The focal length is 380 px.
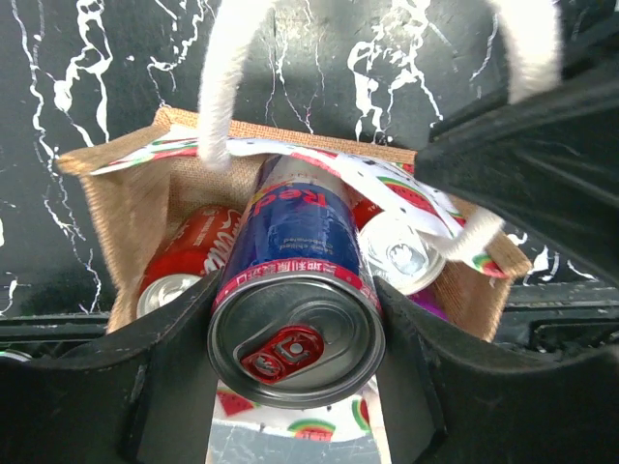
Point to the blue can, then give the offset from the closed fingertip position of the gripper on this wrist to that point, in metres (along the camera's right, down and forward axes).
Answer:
[295,280], offset (0.000, -0.007, -0.049)

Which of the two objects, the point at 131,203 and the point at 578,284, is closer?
the point at 131,203

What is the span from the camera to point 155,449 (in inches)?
3.00

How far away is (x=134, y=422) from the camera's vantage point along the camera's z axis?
0.066 meters

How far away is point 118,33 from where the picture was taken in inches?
10.11

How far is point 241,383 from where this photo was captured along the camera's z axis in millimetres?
116

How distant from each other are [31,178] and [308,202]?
10.34 inches

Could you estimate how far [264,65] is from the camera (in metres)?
0.273

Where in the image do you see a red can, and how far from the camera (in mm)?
(193, 253), 217 mm

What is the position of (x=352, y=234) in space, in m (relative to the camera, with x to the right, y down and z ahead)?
(0.018, 0.000, 0.135)

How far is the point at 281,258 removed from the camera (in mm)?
105

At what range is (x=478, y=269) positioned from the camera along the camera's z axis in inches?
7.04

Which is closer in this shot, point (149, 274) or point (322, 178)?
point (322, 178)

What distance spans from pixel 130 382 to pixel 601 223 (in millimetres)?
116

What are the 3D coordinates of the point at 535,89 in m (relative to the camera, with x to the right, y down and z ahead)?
(0.057, -0.036, 0.092)

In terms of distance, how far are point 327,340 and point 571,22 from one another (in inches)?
12.46

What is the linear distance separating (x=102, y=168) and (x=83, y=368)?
0.109 metres

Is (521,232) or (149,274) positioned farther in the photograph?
(521,232)

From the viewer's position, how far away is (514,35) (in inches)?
3.22
